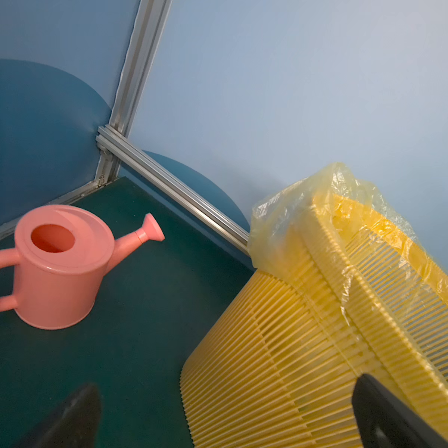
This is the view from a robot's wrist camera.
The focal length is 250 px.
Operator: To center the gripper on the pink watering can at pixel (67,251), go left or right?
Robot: left
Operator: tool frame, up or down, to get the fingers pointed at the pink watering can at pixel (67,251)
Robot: down
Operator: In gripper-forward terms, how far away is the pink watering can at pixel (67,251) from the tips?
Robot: about 17.6 cm
